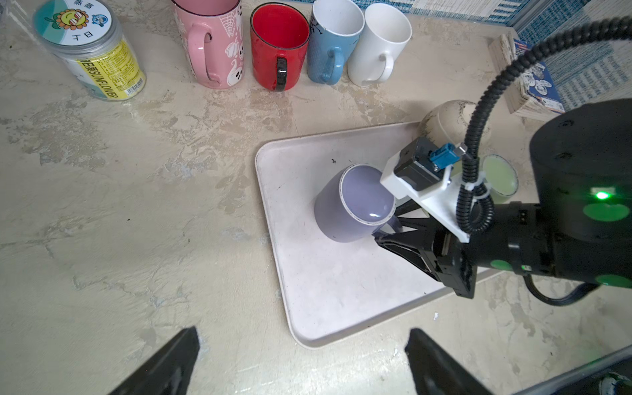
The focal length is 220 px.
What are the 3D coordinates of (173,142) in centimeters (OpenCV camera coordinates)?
(-20.9, -7.5, 31.2)

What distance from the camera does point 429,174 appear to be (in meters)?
0.182

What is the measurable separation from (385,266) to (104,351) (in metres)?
0.350

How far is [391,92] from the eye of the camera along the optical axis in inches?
17.92

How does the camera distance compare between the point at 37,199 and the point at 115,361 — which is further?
the point at 37,199

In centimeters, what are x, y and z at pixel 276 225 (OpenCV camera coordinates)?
(-5.7, 3.6, 31.3)

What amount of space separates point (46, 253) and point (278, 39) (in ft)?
1.373

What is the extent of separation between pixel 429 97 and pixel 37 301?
2.183 feet

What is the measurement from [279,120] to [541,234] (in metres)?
0.333

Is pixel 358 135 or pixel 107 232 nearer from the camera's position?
pixel 107 232

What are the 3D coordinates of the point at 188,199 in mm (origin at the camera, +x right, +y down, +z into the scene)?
(-176, 2, 296)

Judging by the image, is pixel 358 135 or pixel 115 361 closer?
pixel 115 361

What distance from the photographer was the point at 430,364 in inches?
3.09

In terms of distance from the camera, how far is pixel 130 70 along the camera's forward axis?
0.956 feet

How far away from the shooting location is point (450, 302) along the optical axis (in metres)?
0.351

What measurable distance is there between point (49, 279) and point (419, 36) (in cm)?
76.5

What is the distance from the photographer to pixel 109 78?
0.276 meters

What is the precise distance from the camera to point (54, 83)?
0.293m

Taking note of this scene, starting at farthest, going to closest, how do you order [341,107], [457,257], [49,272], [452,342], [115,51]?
[341,107] → [452,342] → [115,51] → [49,272] → [457,257]

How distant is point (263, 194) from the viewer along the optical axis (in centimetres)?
31.2

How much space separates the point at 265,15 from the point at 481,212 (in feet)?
1.220

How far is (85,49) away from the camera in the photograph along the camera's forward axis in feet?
0.777

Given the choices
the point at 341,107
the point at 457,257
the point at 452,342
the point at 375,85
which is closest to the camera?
the point at 457,257
